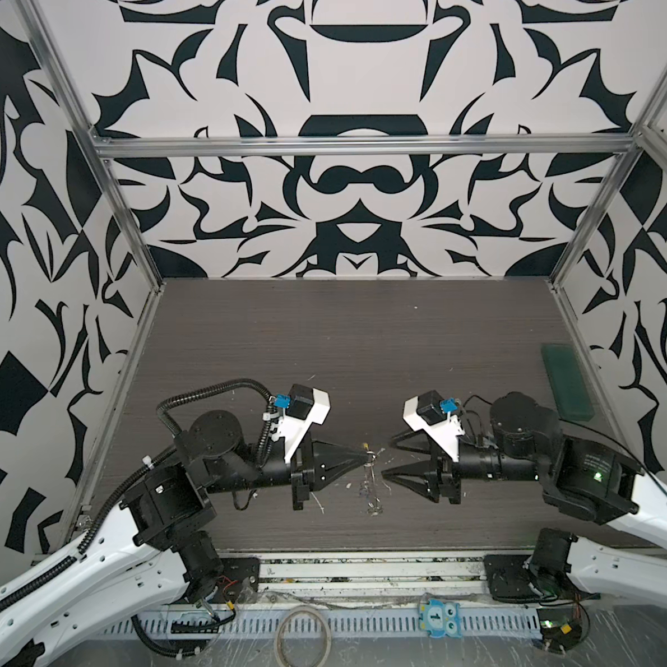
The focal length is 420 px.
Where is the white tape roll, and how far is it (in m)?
(301, 607), 0.724 m
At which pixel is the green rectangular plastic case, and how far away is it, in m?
(572, 396), 0.976 m
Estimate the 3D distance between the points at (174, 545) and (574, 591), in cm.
61.2
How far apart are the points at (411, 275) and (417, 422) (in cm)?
80.4
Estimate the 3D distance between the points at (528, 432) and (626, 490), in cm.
12.3
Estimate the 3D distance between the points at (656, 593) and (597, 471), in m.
0.230
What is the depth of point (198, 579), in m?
0.640
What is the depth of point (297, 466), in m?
0.500
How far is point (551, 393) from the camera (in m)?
1.004
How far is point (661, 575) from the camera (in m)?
0.552
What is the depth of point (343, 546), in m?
0.794
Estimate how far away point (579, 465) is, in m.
0.483
